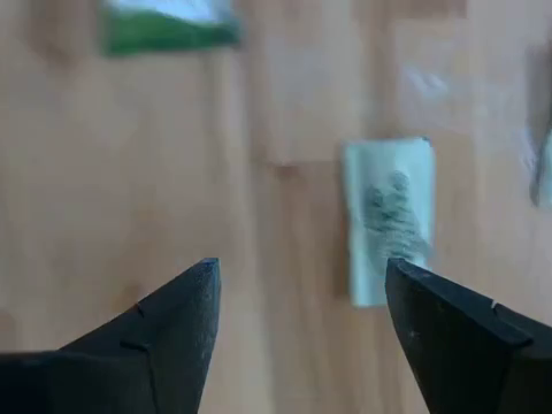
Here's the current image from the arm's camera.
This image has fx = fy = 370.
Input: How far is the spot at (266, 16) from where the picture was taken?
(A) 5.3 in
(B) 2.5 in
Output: A
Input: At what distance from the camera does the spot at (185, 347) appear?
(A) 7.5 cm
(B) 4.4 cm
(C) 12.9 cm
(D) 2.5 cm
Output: A
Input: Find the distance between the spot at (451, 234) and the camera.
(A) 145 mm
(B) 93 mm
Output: A
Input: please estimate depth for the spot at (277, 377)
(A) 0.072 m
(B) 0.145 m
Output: B
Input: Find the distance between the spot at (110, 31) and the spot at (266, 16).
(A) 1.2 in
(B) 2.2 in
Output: B
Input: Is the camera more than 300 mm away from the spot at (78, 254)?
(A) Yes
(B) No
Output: B
